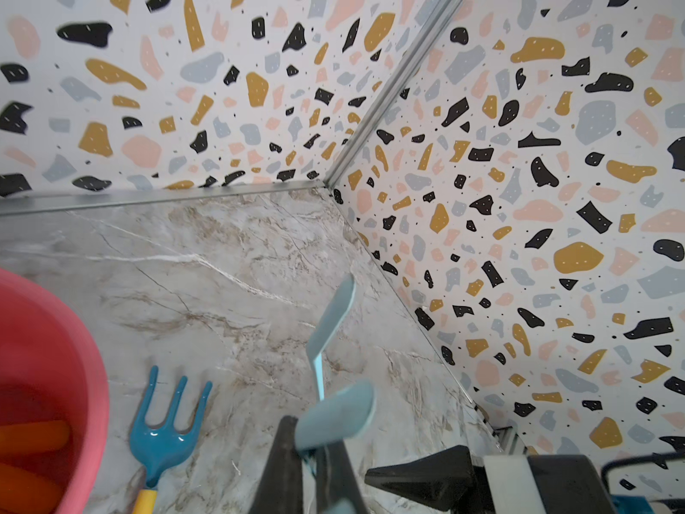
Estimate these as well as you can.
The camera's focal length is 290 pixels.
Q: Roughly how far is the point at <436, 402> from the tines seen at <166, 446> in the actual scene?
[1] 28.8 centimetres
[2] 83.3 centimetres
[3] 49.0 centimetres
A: [3] 49.0 centimetres
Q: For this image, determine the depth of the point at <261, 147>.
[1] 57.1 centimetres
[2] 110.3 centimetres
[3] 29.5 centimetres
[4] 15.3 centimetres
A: [1] 57.1 centimetres
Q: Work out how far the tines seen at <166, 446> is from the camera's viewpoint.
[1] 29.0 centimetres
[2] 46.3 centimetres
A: [1] 29.0 centimetres
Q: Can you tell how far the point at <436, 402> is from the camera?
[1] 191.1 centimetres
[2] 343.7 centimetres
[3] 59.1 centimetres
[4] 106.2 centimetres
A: [3] 59.1 centimetres
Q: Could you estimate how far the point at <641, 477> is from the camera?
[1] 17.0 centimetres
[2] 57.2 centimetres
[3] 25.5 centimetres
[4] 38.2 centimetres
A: [2] 57.2 centimetres
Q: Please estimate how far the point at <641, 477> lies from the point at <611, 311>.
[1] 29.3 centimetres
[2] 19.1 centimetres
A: [1] 29.3 centimetres
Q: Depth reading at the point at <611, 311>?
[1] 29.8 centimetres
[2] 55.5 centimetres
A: [2] 55.5 centimetres
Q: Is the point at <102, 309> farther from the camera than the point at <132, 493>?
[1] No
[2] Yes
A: [2] Yes
